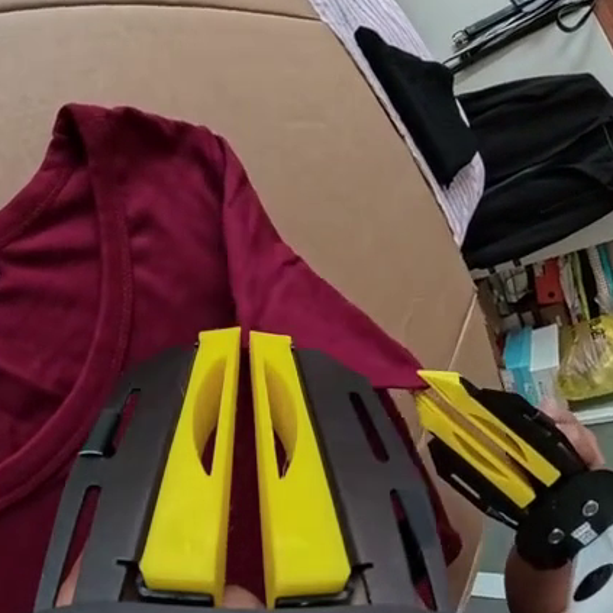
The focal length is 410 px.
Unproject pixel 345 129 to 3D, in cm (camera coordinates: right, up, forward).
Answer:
(6.7, 27.3, 60.7)

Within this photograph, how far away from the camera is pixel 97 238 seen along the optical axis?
0.257 m

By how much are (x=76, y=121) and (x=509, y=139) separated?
2236 millimetres

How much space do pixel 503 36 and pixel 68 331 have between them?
2469 millimetres

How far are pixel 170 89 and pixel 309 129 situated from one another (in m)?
0.218

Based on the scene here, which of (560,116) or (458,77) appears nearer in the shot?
(560,116)

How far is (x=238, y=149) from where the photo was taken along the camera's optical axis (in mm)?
406

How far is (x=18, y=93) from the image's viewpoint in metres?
0.237

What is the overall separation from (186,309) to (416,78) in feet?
3.270

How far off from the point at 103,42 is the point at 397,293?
468 millimetres

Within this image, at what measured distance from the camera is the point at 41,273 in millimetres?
221

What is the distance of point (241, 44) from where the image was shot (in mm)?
476

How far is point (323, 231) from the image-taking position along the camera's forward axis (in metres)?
0.478

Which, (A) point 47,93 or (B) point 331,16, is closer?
(A) point 47,93

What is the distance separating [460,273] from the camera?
2.642 feet

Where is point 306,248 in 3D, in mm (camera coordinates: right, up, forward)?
(1, 63, 442)

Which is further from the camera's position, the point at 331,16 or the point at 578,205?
the point at 578,205

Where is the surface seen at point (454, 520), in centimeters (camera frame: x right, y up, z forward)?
(23.8, -32.0, 56.0)

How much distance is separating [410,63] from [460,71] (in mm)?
1411

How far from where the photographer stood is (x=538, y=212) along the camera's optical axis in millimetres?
2041

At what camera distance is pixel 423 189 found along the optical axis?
0.782 metres

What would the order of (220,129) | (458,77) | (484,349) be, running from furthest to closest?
(458,77) → (484,349) → (220,129)

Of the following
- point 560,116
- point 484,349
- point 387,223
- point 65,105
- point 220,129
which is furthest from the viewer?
point 560,116
